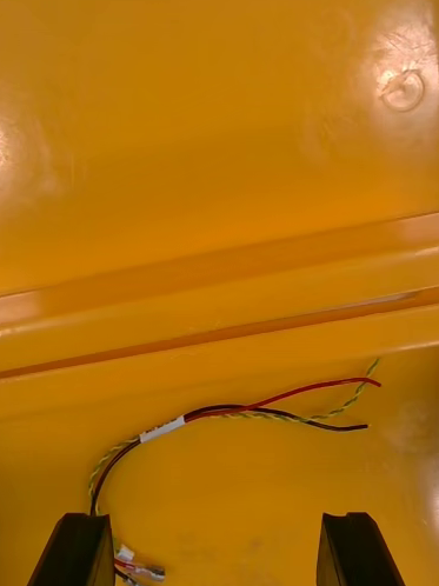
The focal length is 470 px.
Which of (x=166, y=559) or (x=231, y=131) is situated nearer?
(x=231, y=131)

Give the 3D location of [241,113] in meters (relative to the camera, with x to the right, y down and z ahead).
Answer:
(0.010, -0.079, 0.206)

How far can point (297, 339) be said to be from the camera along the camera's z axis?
159 mm

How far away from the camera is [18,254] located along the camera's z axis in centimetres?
21.3

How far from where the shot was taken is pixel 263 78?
0.204m

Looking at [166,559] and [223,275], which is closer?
[223,275]

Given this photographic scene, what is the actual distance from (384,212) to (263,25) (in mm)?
98

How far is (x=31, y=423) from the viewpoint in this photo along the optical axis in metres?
0.226

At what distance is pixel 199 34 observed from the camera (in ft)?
0.656

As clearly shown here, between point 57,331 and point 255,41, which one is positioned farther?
point 255,41

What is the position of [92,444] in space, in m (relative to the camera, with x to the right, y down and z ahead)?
(-0.063, 0.075, 0.229)

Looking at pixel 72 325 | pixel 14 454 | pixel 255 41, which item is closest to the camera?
pixel 72 325

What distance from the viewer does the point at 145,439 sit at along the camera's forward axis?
0.740ft

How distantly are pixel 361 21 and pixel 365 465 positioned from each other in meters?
0.210

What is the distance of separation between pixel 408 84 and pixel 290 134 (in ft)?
0.188

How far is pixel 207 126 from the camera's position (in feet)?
0.678

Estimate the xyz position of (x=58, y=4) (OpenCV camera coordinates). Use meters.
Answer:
(-0.068, -0.122, 0.195)

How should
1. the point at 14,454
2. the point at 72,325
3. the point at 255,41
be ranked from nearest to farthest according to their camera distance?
the point at 72,325 < the point at 255,41 < the point at 14,454

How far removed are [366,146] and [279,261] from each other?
78 mm

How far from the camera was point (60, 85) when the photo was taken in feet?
0.660

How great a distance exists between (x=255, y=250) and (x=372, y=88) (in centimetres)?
8.8

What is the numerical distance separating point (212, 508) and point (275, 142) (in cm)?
18.3

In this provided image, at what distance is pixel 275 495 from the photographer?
23.7cm
